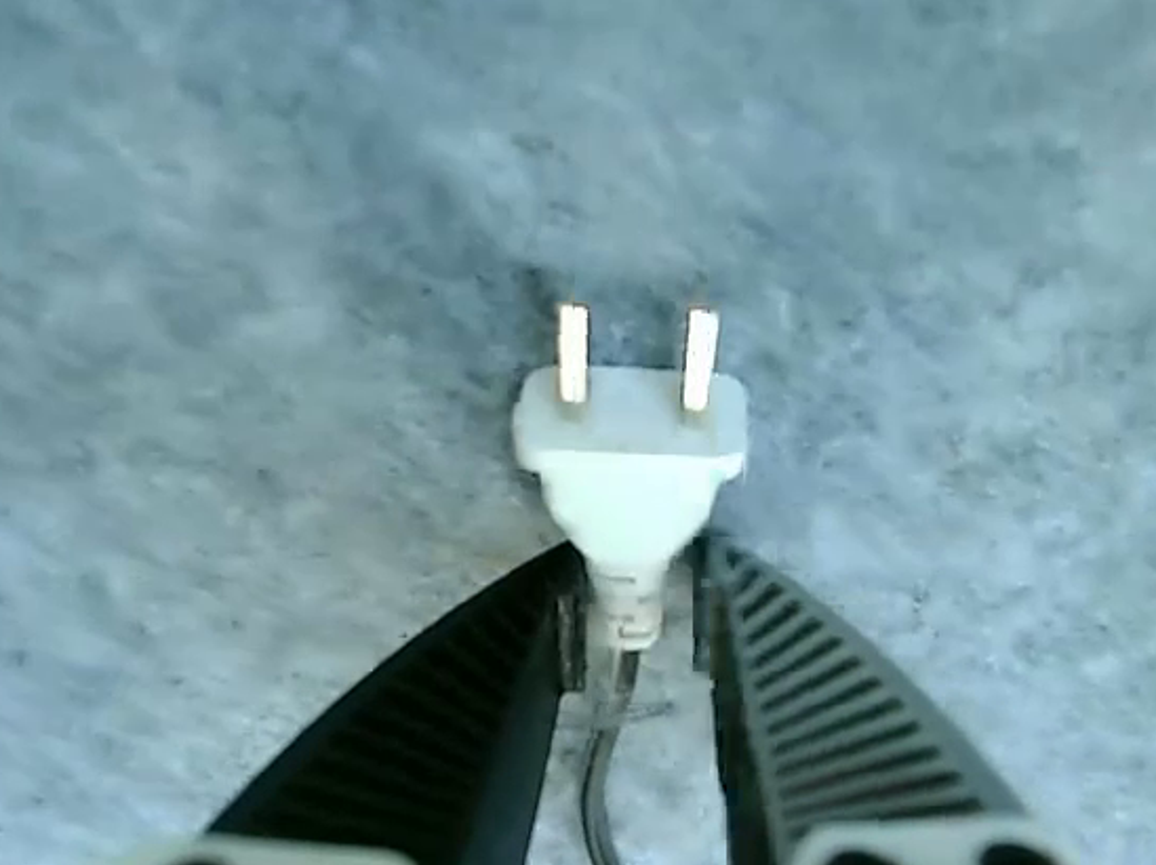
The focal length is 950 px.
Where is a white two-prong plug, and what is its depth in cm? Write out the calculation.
Location: (630, 447)
Endpoints: (537, 473), (724, 482)
Span in the image = sqrt((724 - 537)^2 + (482 - 473)^2) = 187 px
True span: about 2.0 cm
Distance from the camera = focal length * true span / span in the image = 950 * 2.0 / 187 = 10.2 cm
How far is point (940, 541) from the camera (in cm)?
11.4
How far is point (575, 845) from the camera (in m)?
0.175
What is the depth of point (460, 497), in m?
0.122
